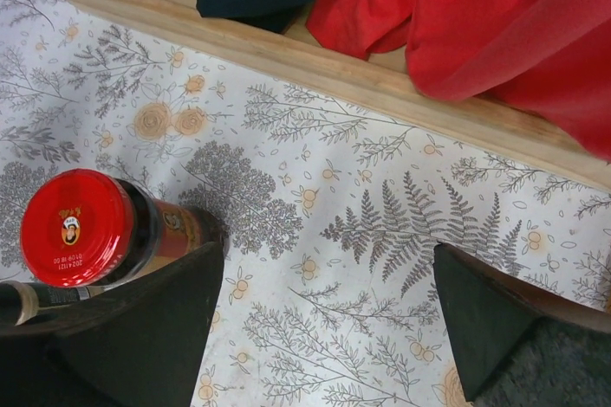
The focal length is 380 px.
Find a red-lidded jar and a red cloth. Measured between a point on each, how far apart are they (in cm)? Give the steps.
Red-lidded jar: at (102, 233), depth ≈ 19.8 cm
Red cloth: at (579, 55), depth ≈ 16.5 cm
Offset in the image plane ≈ 24.6 cm
Depth offset = 19.8 - 16.5 = 3.3 cm
Distance = √(offset in the image plane² + depth offset²) = √(24.6² + 3.3²) = 24.8 cm
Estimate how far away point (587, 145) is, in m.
0.202
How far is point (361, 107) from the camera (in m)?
0.329
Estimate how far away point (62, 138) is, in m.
0.381
